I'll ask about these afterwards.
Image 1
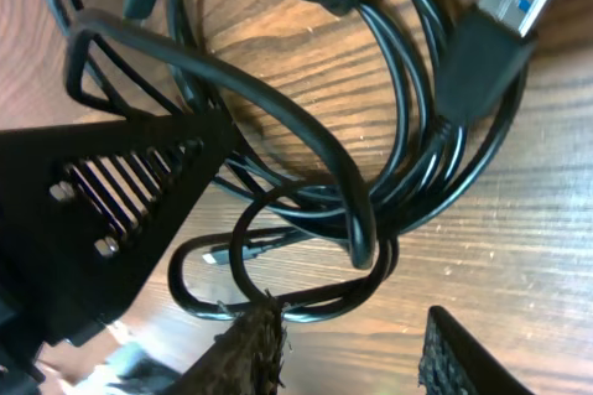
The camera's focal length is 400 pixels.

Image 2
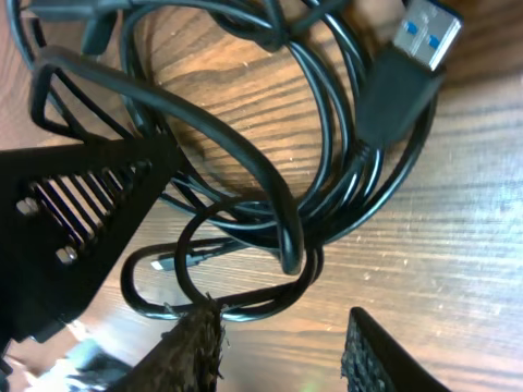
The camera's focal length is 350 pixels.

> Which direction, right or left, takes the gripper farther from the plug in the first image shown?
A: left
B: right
A: left
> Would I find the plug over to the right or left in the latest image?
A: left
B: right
B: right
